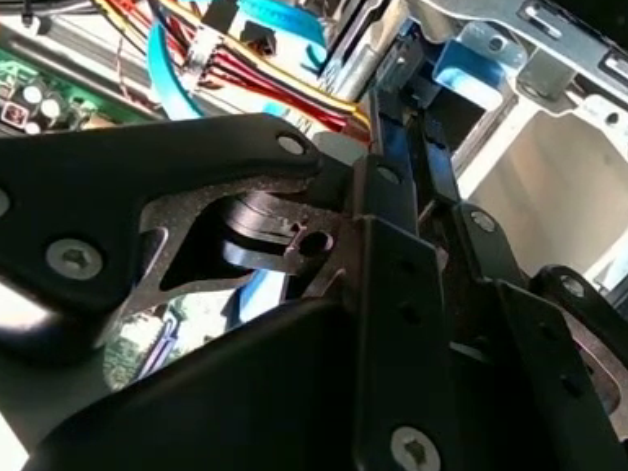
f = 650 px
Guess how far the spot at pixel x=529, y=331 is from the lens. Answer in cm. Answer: About 9.2 centimetres from the camera.
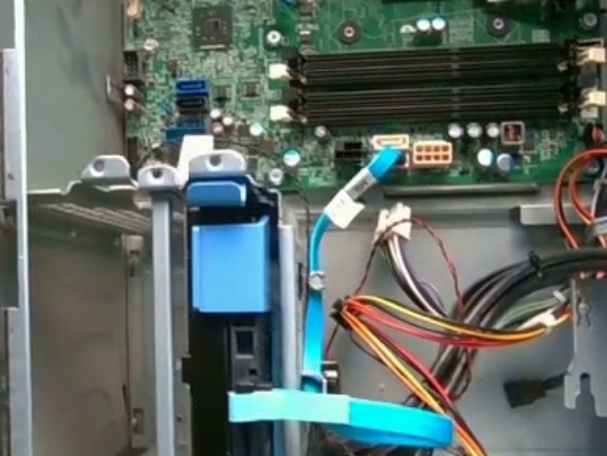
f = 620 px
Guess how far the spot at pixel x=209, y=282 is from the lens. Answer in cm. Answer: About 18.4 centimetres from the camera.
